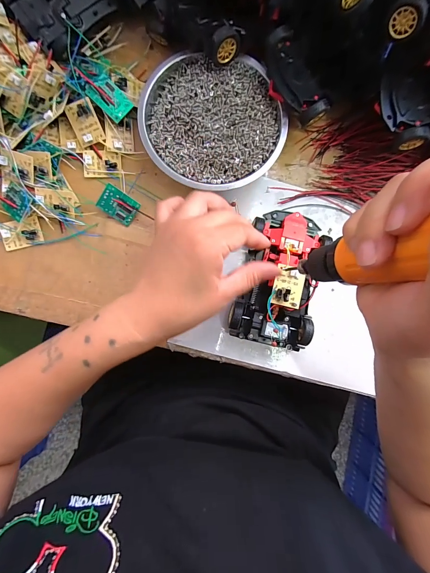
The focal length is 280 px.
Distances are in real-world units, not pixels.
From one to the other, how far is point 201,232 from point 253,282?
0.203 feet

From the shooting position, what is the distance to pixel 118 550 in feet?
0.515

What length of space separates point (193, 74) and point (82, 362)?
28.7 cm

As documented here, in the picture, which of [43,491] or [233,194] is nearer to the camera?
[43,491]

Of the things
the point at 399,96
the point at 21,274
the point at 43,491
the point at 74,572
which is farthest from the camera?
the point at 21,274

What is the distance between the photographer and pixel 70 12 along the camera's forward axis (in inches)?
11.09

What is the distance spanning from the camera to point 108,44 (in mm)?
309

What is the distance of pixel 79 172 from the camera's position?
0.308 metres

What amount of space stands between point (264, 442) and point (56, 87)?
41.6 centimetres

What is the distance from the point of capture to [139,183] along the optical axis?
309 mm

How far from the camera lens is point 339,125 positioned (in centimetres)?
32.5

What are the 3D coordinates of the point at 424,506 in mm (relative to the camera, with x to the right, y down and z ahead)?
(172, 181, 229)

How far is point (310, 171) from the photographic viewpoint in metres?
0.326

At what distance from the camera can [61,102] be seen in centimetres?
28.8

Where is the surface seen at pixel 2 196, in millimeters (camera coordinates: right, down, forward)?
(-224, -95, 293)

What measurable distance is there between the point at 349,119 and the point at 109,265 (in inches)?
12.76

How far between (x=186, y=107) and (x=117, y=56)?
0.125 m

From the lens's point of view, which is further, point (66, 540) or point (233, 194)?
point (233, 194)

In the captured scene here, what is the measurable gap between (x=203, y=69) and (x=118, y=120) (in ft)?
0.336

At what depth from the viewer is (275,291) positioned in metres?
0.272

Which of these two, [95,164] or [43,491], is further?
[95,164]

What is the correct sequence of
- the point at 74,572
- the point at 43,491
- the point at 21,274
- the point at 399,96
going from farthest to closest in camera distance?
the point at 21,274
the point at 399,96
the point at 43,491
the point at 74,572

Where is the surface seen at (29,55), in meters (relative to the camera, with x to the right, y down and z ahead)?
(-0.187, -0.233, 0.281)
